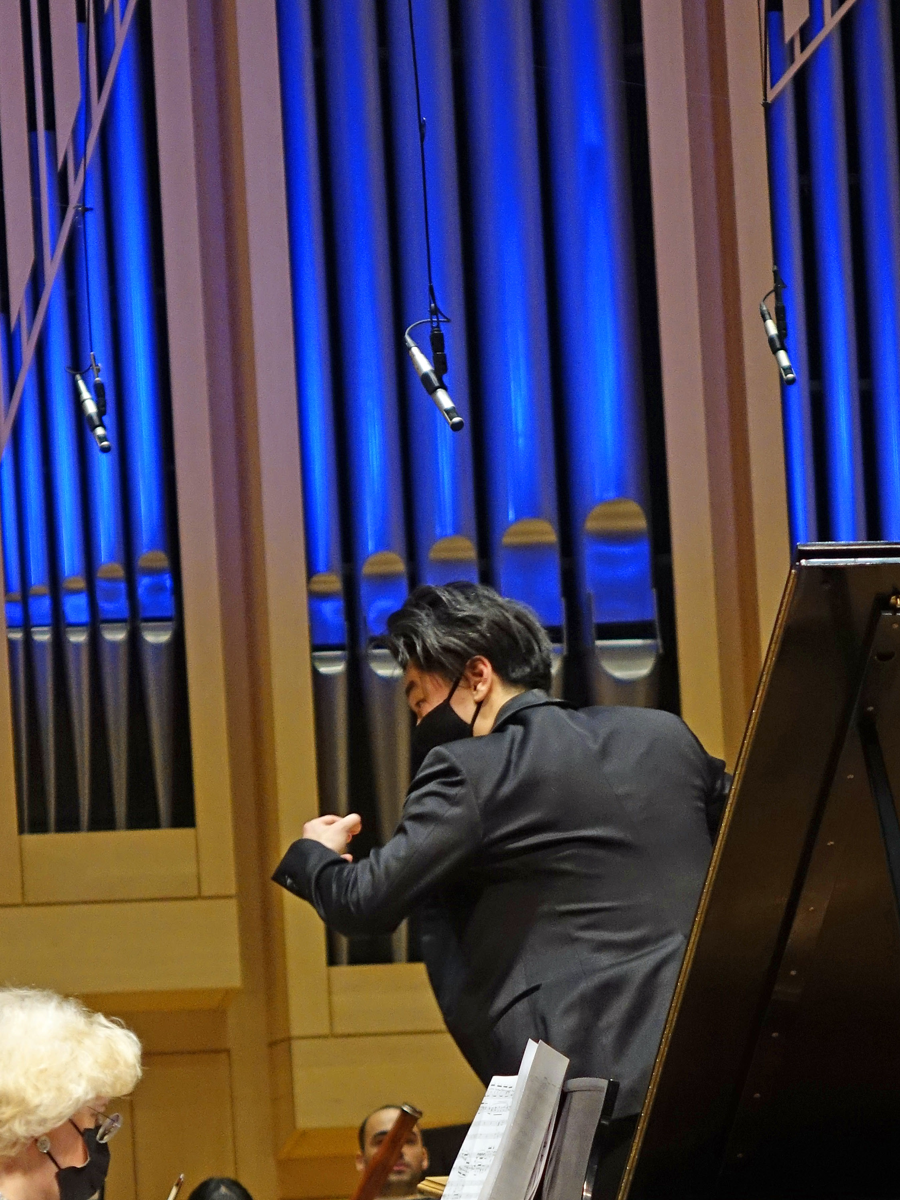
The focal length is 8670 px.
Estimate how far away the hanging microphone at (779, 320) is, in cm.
1800.0
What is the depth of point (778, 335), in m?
17.98
